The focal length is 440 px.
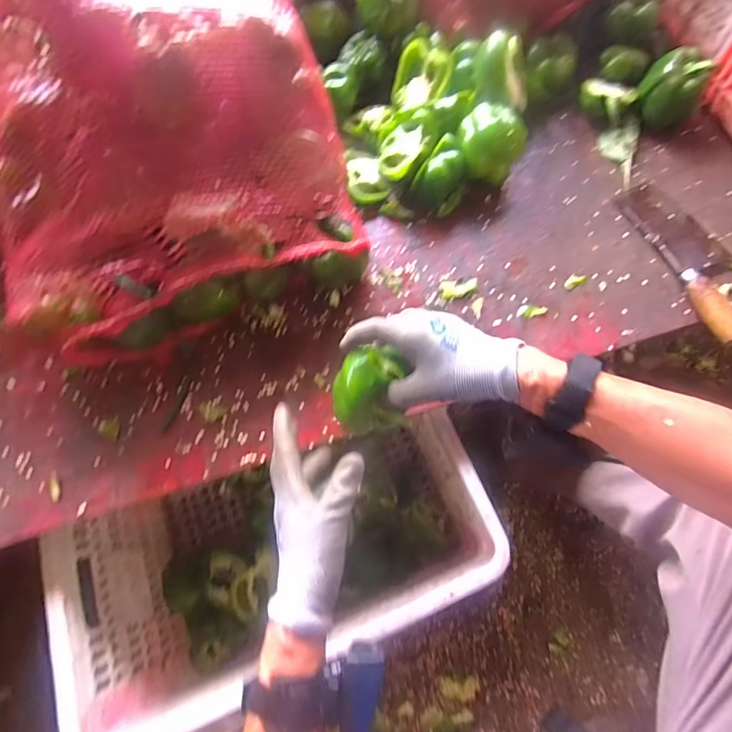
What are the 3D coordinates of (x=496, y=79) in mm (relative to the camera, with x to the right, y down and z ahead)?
(177, -387, 584)

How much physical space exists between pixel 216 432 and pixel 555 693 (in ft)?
2.28

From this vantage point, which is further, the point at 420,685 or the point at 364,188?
the point at 420,685

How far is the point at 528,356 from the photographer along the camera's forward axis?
1.178 ft

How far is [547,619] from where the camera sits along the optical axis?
747 mm

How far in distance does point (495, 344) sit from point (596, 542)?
1.998 feet

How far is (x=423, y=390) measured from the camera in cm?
37.6

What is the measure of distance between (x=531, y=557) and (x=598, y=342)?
44.2cm

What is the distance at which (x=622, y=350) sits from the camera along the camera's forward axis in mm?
875

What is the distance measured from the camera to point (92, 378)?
55.9 cm

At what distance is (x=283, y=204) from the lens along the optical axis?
464mm

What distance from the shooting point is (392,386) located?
1.278ft

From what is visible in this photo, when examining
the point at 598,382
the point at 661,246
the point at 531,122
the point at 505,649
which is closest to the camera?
the point at 598,382

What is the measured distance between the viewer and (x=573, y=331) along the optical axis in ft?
1.79

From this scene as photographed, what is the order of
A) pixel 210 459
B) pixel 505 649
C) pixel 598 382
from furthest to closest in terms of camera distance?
pixel 505 649, pixel 210 459, pixel 598 382

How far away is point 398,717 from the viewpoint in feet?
2.34

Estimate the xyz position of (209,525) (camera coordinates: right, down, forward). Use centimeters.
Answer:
(-28.4, 29.1, 82.4)

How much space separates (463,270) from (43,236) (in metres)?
0.46

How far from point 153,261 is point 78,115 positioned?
137 millimetres

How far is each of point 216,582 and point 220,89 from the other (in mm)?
700

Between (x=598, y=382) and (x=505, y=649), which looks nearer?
(x=598, y=382)

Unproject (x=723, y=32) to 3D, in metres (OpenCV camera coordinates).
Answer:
(0.525, -0.488, 0.616)

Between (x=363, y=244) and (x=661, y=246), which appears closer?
(x=363, y=244)
